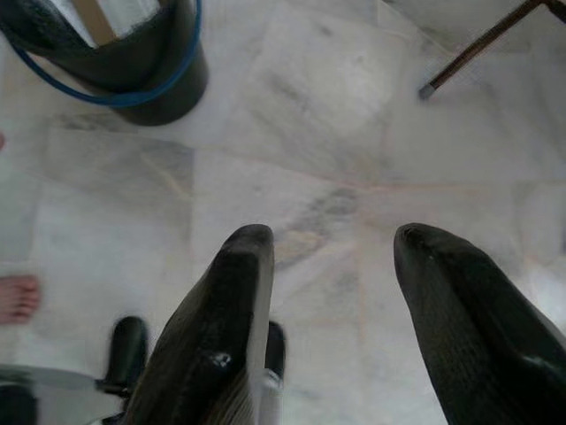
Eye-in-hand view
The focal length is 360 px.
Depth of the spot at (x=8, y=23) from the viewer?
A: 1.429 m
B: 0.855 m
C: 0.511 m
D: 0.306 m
C
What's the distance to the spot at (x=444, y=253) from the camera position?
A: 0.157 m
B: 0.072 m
B
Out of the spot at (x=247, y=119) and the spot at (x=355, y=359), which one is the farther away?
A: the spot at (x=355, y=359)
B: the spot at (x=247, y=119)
B
